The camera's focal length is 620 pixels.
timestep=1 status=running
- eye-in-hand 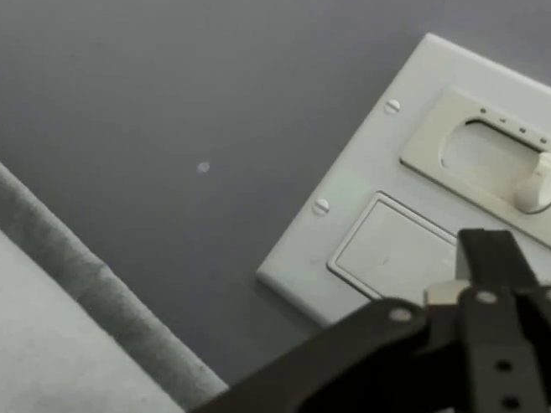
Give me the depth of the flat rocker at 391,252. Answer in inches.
8.0in
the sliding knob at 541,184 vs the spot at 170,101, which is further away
the spot at 170,101
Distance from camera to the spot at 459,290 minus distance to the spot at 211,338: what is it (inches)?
-3.8in
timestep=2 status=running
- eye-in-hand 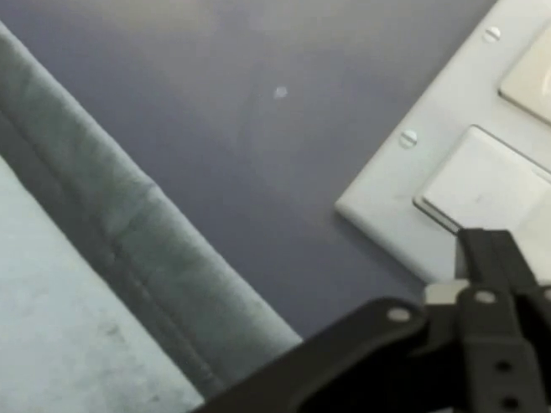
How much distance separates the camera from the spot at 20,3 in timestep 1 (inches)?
12.9in
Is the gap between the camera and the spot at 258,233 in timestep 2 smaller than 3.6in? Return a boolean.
false
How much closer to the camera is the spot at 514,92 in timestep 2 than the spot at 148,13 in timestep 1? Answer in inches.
4.2in
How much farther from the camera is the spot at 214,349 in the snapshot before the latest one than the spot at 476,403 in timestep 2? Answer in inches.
5.7in
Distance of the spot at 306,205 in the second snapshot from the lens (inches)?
8.6in
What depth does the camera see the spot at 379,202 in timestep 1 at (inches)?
8.3in
